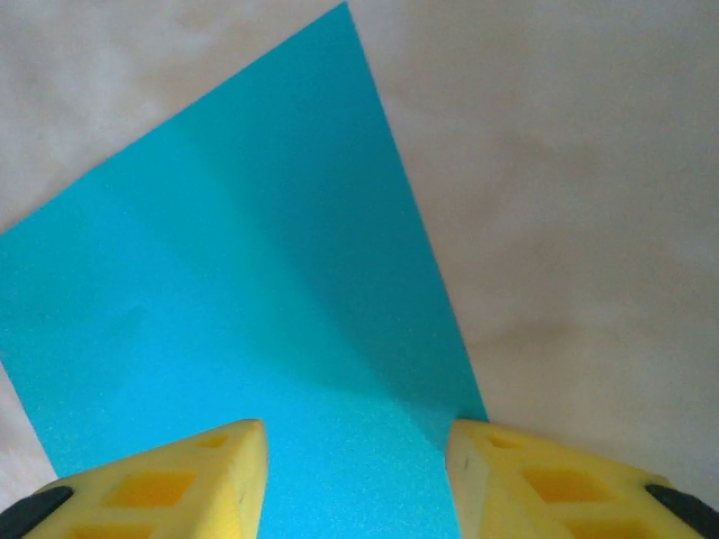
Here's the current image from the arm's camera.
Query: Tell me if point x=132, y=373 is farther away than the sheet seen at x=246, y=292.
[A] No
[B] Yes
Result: B
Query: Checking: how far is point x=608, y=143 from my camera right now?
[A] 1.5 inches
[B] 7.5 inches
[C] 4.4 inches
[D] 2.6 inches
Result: D
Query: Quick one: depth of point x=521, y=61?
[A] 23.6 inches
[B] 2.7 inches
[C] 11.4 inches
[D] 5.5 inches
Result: B
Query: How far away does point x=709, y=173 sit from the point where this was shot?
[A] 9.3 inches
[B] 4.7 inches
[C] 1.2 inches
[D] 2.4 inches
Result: D
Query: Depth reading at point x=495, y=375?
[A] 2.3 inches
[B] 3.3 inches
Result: B
